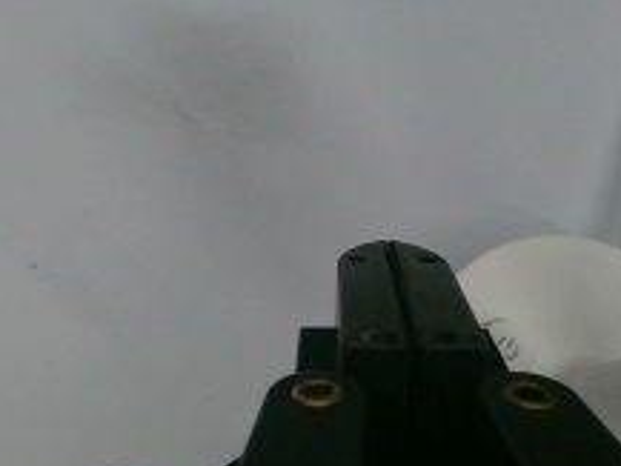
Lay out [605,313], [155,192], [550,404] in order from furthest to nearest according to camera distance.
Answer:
[155,192] → [605,313] → [550,404]

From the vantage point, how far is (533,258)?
6.91 inches

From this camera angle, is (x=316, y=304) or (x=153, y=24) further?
(x=153, y=24)

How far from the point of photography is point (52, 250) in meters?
0.181

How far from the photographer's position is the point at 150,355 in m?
0.176

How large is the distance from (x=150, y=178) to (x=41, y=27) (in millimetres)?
65

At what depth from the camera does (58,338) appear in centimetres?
17.3

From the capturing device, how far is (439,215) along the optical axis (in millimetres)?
207

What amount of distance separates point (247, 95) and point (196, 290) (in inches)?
2.74

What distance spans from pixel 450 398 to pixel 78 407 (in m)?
0.125

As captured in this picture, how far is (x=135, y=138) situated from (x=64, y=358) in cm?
7.1

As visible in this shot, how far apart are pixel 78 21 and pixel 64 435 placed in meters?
0.133

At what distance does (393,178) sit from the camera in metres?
0.209

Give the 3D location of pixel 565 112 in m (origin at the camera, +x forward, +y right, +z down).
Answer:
(0.232, 0.096, -0.045)

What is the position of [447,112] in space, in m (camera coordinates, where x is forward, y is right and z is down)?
(0.223, 0.049, -0.043)

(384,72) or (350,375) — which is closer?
(350,375)

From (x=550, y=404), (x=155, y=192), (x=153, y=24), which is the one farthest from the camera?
(x=153, y=24)

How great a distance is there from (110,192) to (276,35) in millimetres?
82

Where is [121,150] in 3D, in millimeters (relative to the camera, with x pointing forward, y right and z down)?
(196, -59, -26)

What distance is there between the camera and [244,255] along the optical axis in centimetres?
19.1

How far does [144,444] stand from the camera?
0.549 ft

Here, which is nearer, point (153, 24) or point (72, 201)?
point (72, 201)

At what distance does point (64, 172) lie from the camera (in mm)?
190
